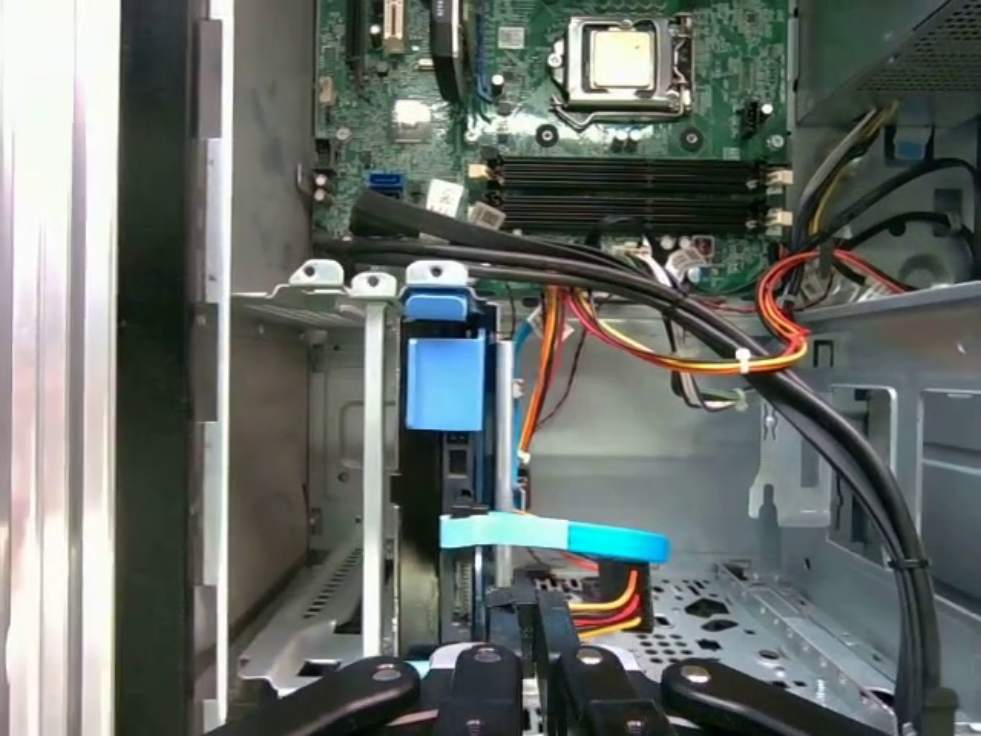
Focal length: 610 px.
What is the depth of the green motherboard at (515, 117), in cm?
31.9
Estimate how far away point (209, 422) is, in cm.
16.3
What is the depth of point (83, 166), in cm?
33.1
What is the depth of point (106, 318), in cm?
33.1
